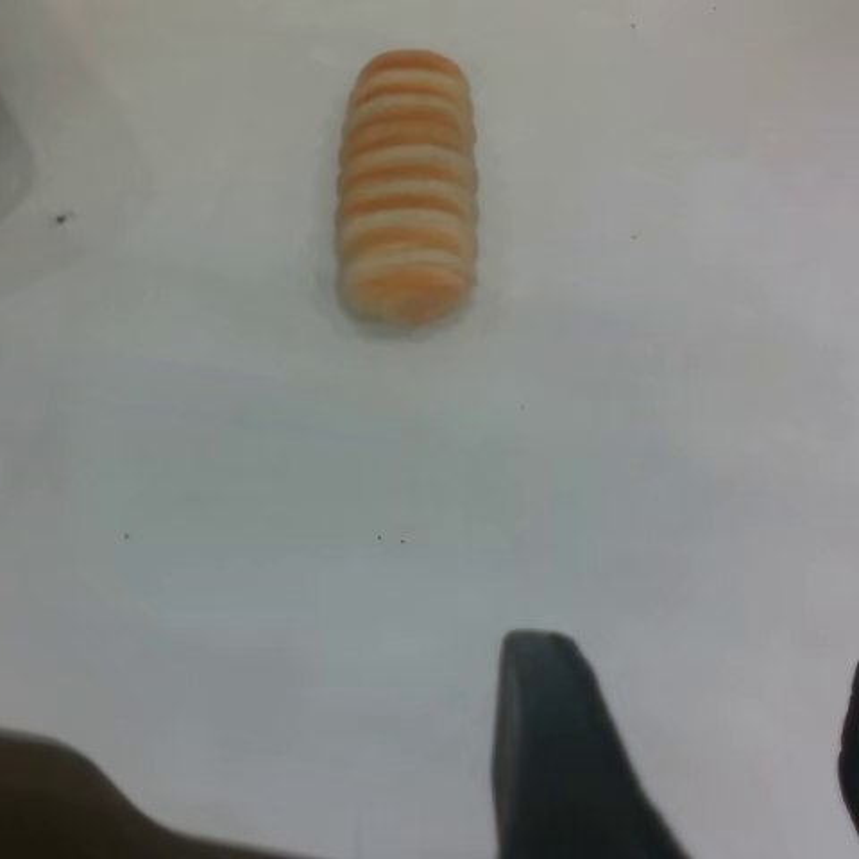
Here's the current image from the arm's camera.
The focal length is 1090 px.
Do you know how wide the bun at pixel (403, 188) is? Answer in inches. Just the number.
2.5
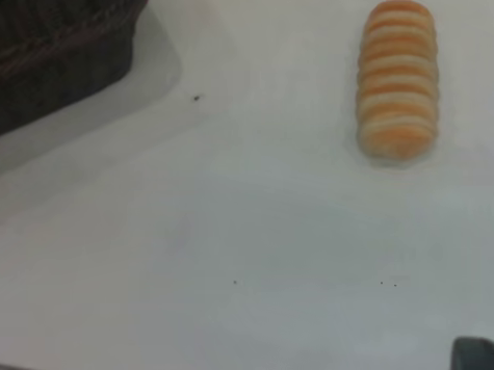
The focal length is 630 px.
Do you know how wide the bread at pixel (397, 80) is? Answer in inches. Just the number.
2.5
